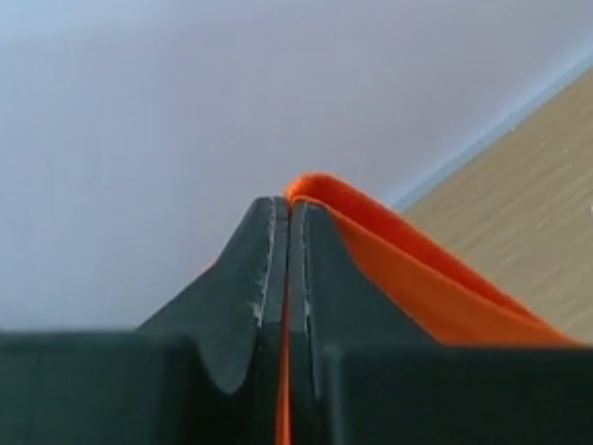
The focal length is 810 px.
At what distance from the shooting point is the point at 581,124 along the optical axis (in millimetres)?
880

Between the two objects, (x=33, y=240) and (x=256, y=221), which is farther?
(x=33, y=240)

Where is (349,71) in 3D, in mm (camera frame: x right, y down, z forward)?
(61, -177, 930)

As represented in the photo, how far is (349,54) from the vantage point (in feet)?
3.00

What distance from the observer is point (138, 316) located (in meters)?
1.16

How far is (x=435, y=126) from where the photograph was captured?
1.00 metres

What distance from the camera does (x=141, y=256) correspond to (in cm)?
108.7

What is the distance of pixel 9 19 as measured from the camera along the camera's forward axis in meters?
0.83

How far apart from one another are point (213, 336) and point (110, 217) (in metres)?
0.98

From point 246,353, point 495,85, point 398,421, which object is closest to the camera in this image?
point 398,421

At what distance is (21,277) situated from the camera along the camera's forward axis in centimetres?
108.9

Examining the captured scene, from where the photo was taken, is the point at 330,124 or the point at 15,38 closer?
the point at 15,38

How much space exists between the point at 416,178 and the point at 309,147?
15.4 centimetres

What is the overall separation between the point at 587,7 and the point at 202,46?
0.45 m

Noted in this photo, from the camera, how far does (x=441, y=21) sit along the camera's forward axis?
89.9 cm

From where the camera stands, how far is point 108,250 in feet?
3.53

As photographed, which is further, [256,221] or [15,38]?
[15,38]

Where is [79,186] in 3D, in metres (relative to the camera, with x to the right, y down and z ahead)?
(-0.267, -0.046, 0.998)

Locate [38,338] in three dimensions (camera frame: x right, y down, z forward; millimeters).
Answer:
(-11, 5, 37)

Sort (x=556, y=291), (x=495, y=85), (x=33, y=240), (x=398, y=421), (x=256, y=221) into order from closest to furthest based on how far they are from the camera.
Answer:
(x=398, y=421) → (x=256, y=221) → (x=556, y=291) → (x=495, y=85) → (x=33, y=240)

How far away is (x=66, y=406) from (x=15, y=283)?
3.693 ft

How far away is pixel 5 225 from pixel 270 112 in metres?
0.37

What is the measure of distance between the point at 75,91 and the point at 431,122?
42.8 cm
